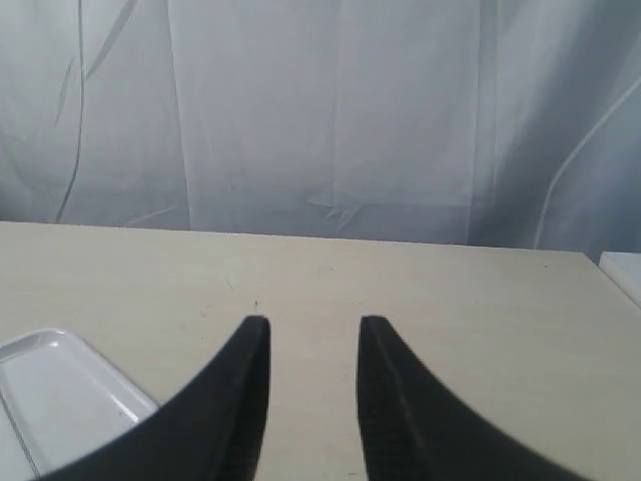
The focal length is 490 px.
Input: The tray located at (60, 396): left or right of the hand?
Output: left
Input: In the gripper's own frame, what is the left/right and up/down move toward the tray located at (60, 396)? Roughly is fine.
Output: 21 centimeters left / 21 centimeters down
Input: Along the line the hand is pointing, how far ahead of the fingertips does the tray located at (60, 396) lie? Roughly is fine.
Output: 24 centimeters
